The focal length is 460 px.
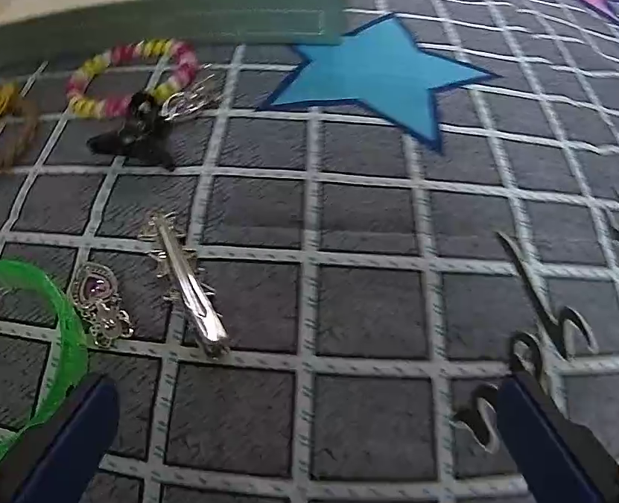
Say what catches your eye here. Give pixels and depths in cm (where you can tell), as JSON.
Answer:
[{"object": "empty grey-green tray", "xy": [140, 27], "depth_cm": 22.5}, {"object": "purple pendant", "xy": [99, 302], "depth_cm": 14.8}, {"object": "pink-yellow bead bracelet", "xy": [136, 79]}, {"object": "silver hair clip", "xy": [188, 288], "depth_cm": 14.5}]

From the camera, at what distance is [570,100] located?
0.753 feet

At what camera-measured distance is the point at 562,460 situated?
0.071 m

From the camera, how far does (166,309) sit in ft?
0.493

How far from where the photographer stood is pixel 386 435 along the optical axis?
0.422 ft

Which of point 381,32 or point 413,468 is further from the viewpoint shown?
point 381,32

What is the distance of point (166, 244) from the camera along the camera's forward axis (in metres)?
0.157

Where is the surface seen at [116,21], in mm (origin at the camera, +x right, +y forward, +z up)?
(-109, 220, 130)

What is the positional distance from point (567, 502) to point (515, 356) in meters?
0.081

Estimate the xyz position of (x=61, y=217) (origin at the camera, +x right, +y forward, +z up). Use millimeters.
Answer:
(-103, 170, 14)

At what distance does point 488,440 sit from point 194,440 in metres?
0.090

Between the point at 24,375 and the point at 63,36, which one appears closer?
the point at 24,375

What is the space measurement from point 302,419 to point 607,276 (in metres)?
0.136

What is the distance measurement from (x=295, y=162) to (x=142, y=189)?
0.065m

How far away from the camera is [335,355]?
14.3cm

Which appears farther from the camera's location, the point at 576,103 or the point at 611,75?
the point at 611,75

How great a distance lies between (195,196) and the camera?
0.177 meters

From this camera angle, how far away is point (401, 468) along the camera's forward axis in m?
0.123
